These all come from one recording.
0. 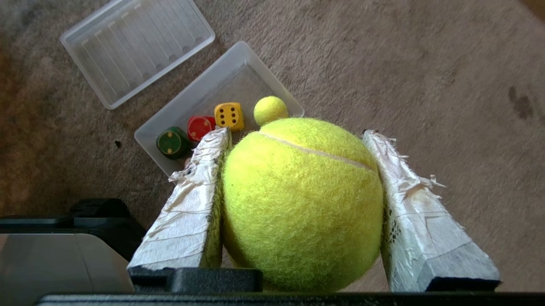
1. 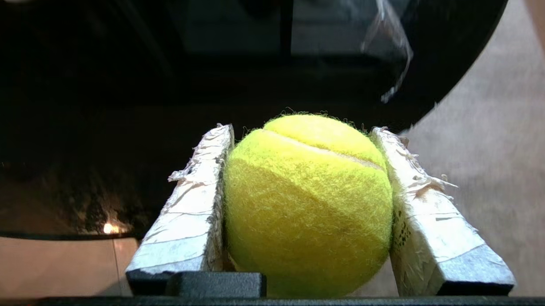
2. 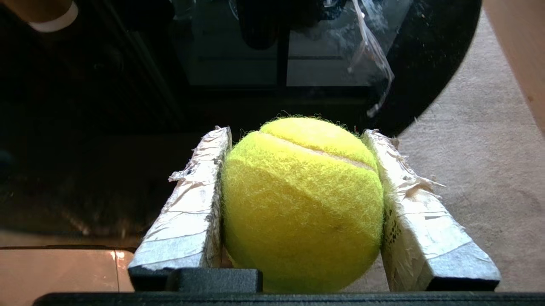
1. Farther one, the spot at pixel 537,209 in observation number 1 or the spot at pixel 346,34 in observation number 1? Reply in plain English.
It would be the spot at pixel 537,209 in observation number 1.
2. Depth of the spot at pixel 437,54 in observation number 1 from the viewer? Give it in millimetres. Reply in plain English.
299 mm, roughly.
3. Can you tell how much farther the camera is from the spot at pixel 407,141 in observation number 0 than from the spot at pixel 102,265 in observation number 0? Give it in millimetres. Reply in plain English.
About 236 mm further away.
